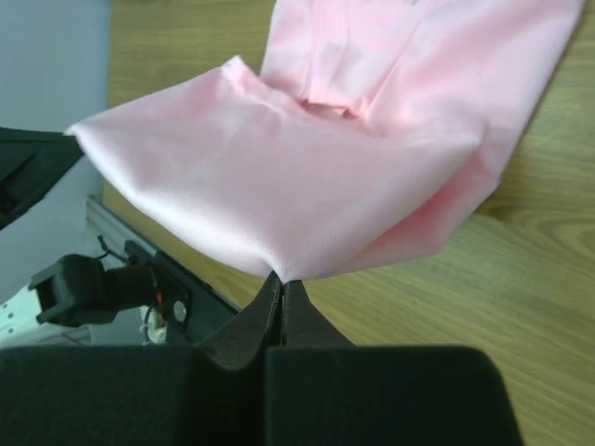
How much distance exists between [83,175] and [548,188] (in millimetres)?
761

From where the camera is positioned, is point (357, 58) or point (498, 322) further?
point (357, 58)

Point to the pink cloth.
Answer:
[307,179]

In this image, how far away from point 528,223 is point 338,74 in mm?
179

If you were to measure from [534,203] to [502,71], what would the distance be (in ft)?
0.275

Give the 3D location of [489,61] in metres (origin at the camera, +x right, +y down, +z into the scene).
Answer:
(0.121, -0.102, 0.239)

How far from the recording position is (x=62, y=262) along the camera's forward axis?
0.477 metres

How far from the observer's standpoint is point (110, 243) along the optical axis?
69.9cm

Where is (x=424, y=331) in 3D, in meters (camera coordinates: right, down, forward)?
(0.096, 0.082, 0.286)

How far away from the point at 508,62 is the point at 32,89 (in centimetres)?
70.6

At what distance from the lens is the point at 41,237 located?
2.370 feet

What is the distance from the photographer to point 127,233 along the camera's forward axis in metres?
0.640

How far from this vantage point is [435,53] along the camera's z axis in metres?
0.256

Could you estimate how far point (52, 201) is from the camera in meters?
0.714

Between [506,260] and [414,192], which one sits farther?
[506,260]

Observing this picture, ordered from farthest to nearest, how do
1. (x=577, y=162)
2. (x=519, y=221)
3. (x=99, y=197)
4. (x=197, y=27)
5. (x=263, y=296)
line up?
(x=99, y=197), (x=197, y=27), (x=519, y=221), (x=577, y=162), (x=263, y=296)

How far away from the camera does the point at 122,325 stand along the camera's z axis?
0.709 metres

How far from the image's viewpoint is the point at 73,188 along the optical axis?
73.0cm
